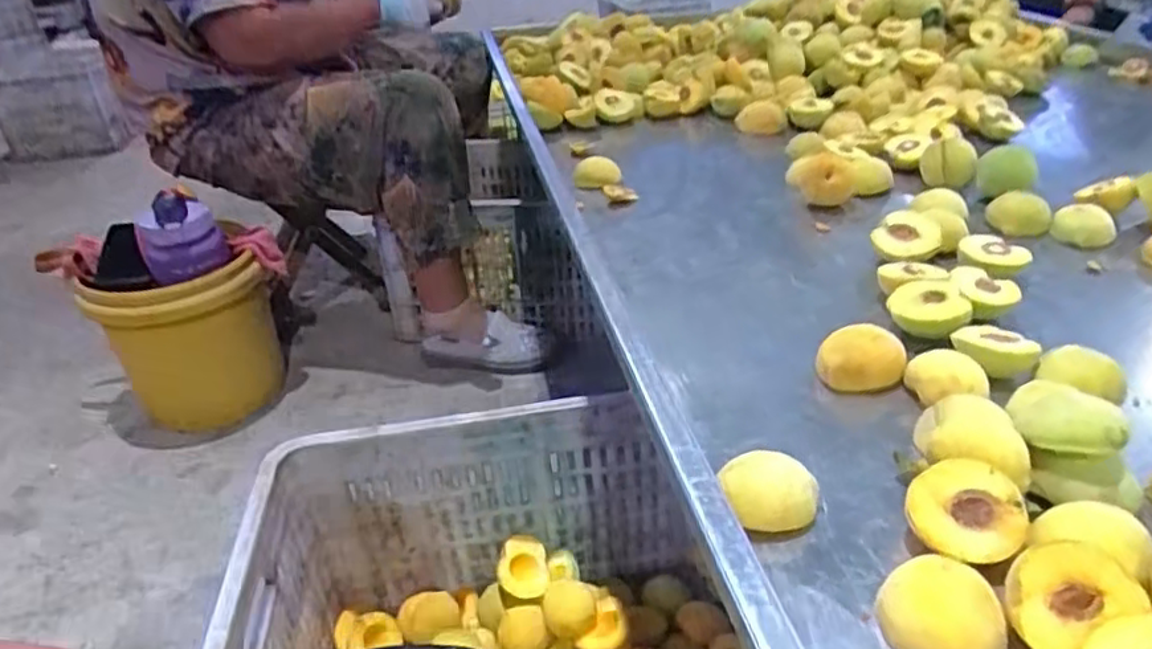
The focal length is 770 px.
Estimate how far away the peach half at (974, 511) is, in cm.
43.1
